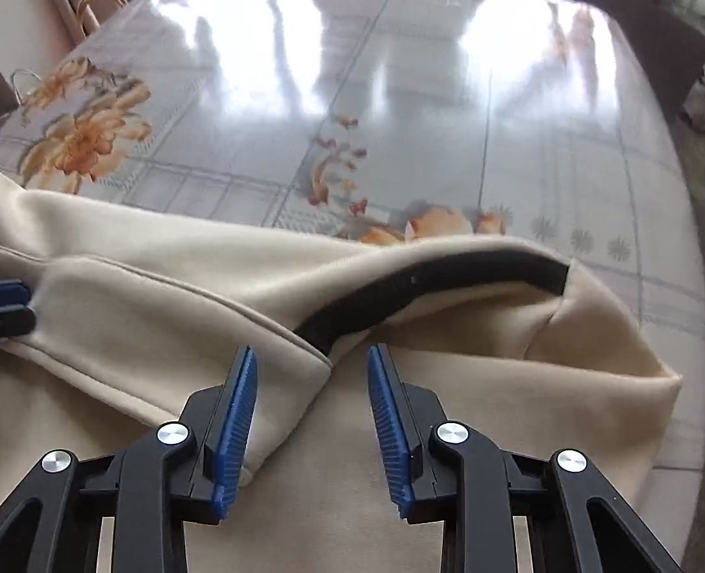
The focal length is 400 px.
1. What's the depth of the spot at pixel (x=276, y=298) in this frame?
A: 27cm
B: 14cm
B
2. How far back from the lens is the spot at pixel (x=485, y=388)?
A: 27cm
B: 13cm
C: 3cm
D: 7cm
B
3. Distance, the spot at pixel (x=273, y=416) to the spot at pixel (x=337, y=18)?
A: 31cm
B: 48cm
A
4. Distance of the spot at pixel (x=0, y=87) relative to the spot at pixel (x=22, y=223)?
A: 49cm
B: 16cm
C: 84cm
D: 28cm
C
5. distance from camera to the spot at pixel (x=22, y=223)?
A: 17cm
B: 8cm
A
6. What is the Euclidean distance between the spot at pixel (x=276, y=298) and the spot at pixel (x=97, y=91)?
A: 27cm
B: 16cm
A
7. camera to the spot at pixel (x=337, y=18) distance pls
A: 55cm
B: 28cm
B
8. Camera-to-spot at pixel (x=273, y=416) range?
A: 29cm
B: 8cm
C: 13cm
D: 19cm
C
